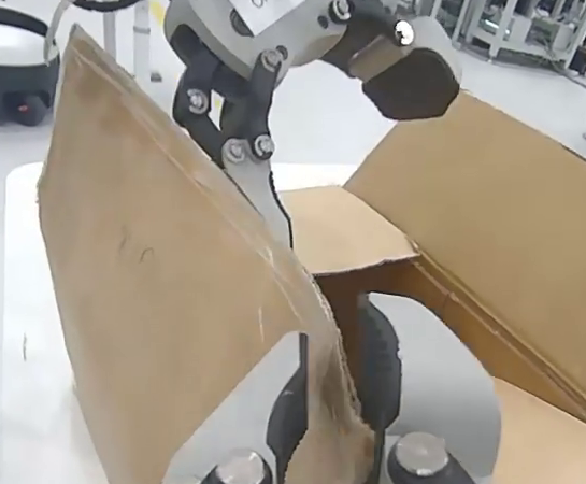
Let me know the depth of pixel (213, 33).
22.1 cm
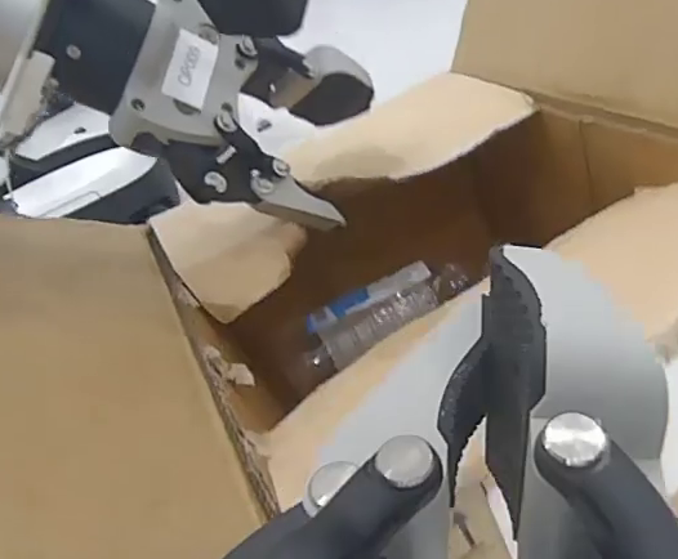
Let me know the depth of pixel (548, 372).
8.8 cm
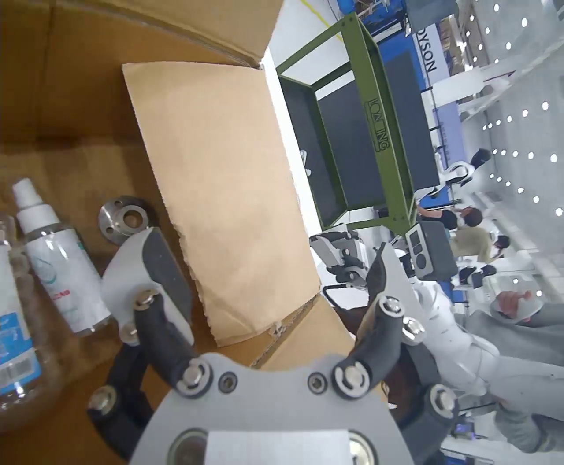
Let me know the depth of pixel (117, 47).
11.7 cm
